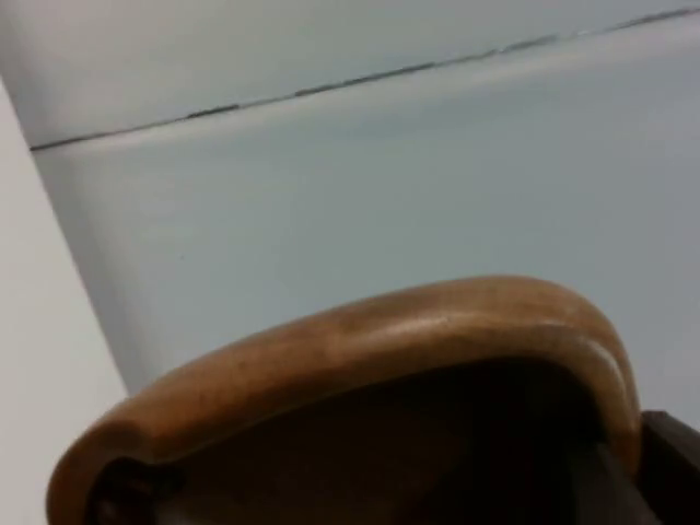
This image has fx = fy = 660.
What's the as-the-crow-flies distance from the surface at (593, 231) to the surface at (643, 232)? 3.7 cm
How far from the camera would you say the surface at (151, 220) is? 54.4 cm
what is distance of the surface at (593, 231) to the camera 50.7 cm
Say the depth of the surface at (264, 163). 51.2 cm
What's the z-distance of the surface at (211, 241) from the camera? 54.2 cm
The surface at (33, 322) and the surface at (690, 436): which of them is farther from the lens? The surface at (33, 322)
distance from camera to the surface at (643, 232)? 50.6 cm
